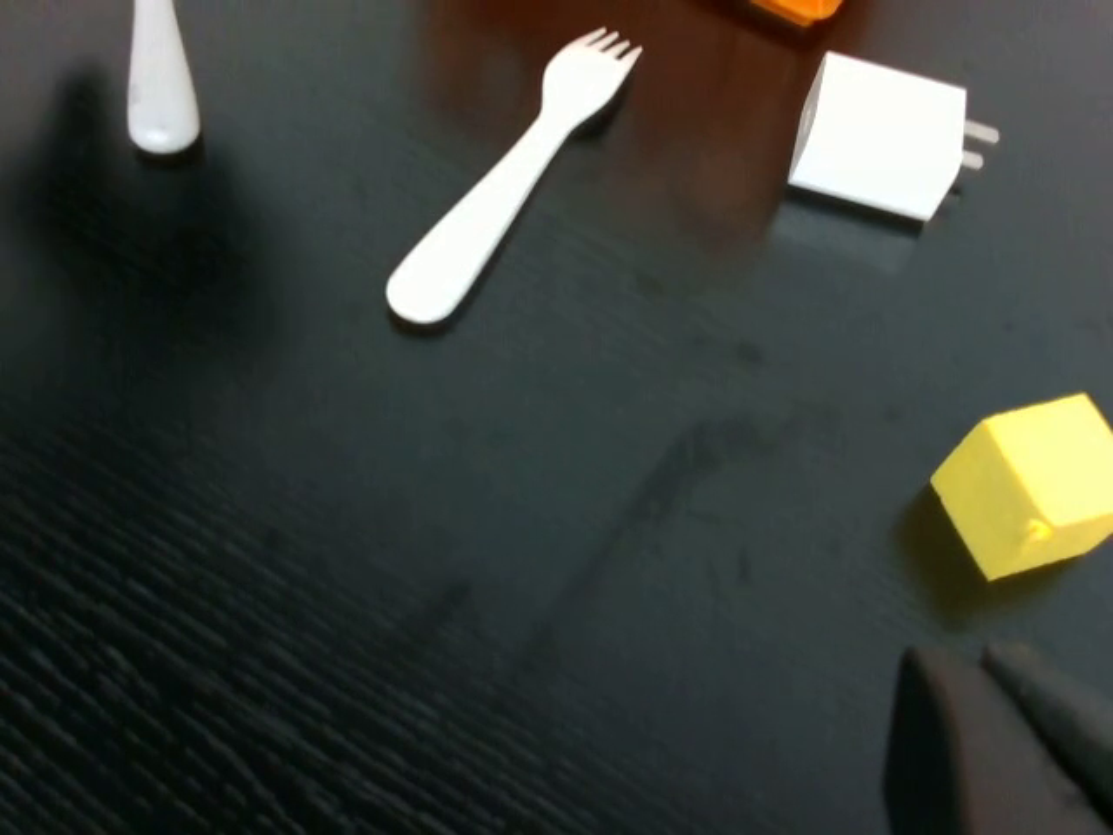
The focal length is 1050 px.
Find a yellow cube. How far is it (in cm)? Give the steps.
Location: (1026, 484)
Edge pixels: (1007, 410), (1051, 562)
Apparent size = √((1051 - 1007)² + (562 - 410)²) = 158 px
Actual size ≈ 4.7 cm
Distance from the camera = focal length · actual size / apparent size = 1050 · 4.7 / 158 = 31.2 cm
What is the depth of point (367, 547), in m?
0.292
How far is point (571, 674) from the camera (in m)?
0.281
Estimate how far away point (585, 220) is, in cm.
36.6
